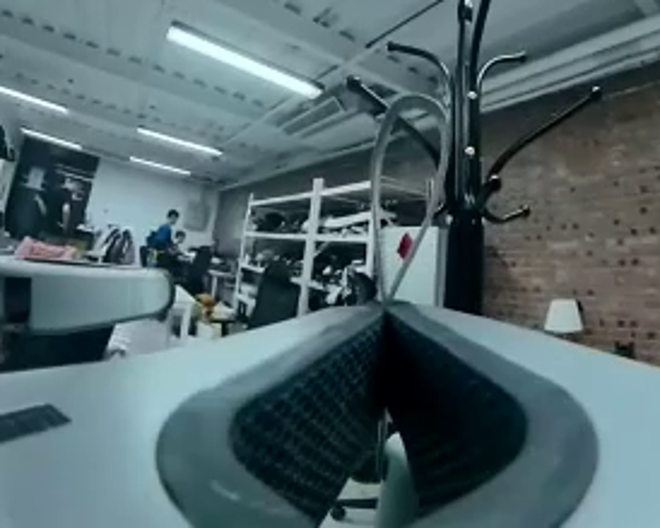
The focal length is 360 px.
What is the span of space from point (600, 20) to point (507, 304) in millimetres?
2087

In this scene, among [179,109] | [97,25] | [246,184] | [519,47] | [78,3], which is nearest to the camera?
[519,47]

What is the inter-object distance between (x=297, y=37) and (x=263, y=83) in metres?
1.339

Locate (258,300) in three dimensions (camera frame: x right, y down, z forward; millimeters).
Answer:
(-646, 340, 3524)

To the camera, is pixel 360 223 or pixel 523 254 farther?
pixel 360 223

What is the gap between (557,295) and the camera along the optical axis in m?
2.170

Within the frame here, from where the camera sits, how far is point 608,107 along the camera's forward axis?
1.742 m

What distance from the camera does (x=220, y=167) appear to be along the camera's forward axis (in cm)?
502.9

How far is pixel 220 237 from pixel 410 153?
3.467 m

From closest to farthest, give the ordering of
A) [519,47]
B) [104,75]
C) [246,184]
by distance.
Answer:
[519,47]
[104,75]
[246,184]

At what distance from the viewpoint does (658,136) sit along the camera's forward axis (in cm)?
150.5

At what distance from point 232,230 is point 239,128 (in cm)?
158.5

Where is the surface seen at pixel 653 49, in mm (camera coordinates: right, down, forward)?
(1829, -1044, 1309)

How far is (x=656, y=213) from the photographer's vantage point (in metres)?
1.585

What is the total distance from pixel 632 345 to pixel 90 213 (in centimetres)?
652.3

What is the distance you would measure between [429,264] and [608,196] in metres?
1.188

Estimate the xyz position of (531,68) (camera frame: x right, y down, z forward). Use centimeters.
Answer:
(125.3, -113.5, 180.4)

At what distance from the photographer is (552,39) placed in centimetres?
191.2

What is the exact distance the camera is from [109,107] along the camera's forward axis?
4.531 meters

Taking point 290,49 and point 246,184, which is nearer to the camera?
point 290,49

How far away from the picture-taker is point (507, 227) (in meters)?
2.477

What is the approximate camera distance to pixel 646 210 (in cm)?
163.1
